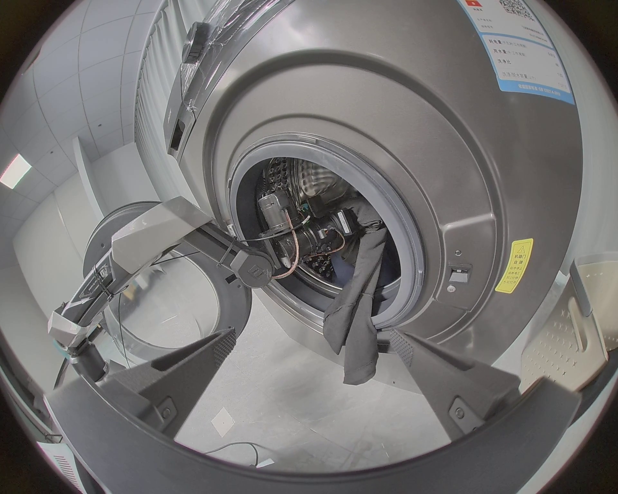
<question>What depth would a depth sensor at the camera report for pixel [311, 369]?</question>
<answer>~505 millimetres</answer>
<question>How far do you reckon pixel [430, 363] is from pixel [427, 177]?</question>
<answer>~115 millimetres</answer>
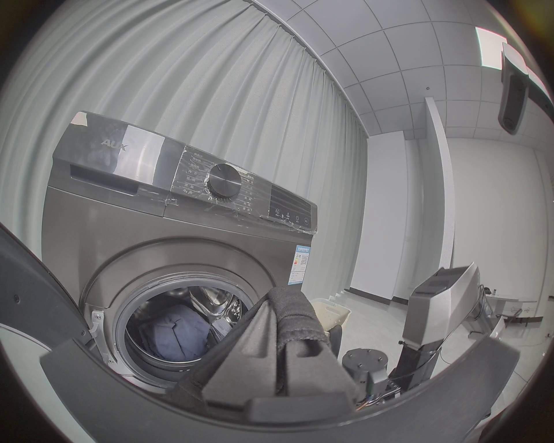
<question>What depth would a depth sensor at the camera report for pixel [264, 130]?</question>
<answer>~927 millimetres</answer>
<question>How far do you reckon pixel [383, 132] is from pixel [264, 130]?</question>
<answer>~2712 millimetres</answer>
